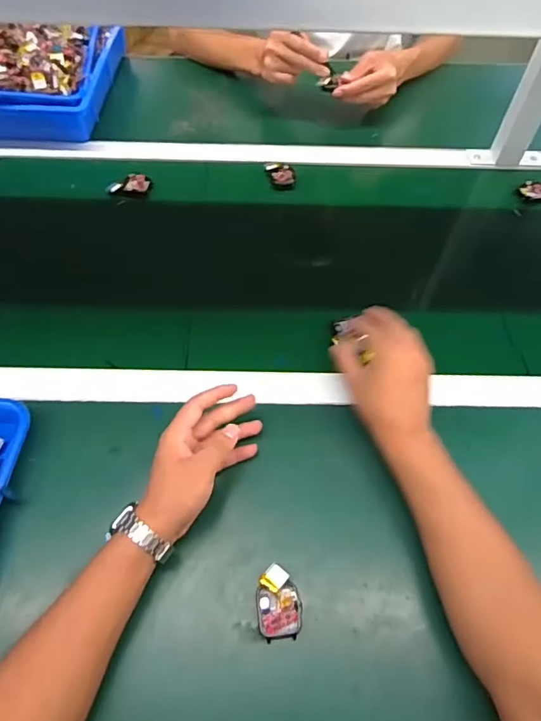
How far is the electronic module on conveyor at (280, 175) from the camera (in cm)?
76.6
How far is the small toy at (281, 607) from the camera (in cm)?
43.9
